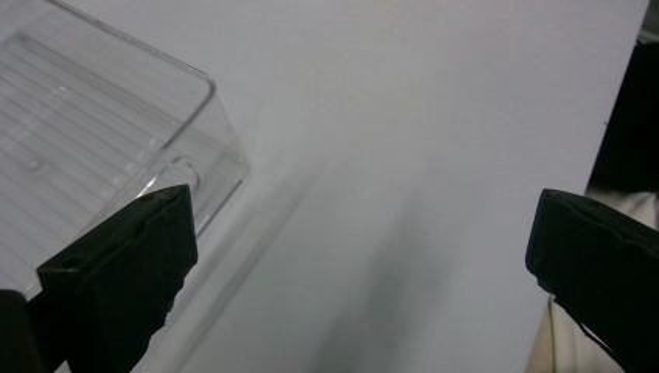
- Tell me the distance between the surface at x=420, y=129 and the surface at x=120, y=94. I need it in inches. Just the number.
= 8.7
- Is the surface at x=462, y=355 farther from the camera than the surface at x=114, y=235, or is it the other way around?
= surface at x=462, y=355
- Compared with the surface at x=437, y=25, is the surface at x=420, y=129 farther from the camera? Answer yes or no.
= No
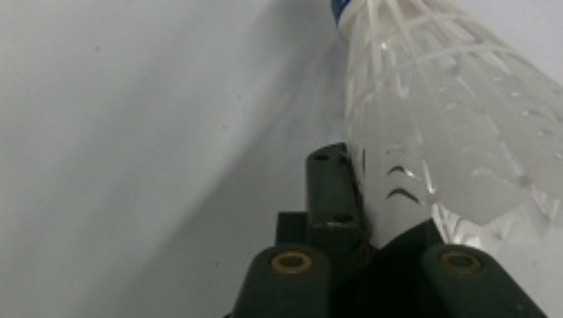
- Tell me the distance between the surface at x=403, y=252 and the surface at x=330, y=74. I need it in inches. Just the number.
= 2.6
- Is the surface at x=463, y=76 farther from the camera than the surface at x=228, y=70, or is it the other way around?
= surface at x=228, y=70
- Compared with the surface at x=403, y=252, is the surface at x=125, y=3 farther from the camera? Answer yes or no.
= Yes
